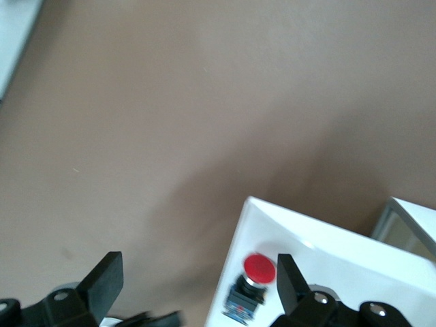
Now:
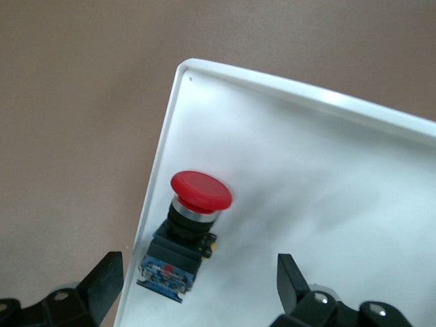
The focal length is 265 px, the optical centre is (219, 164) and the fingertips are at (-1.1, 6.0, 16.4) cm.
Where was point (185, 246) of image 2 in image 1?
[249, 297]
